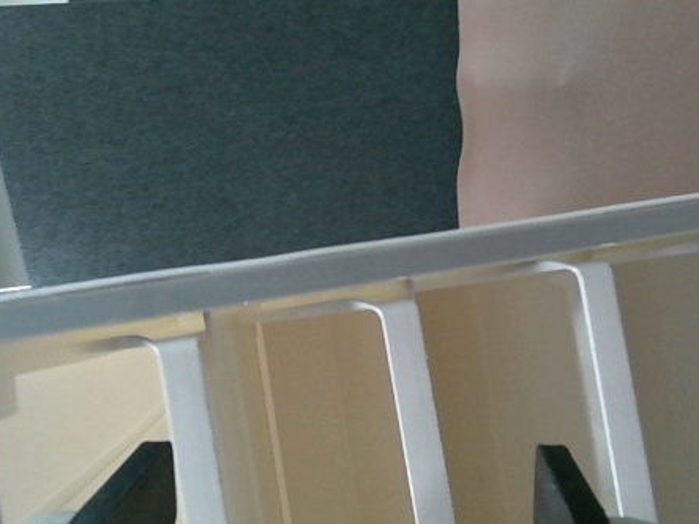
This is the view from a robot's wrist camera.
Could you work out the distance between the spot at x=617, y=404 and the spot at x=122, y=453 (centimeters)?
Around 23.5 centimeters, point to point.
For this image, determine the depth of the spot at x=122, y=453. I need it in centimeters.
Close to 31.1 centimeters.
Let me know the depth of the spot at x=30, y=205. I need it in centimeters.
The spot at x=30, y=205 sits about 242.8 centimeters away.
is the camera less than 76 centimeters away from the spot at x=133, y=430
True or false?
True.
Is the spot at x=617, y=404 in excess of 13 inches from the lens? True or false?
False.
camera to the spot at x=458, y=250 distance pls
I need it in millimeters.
Close to 185 millimeters.
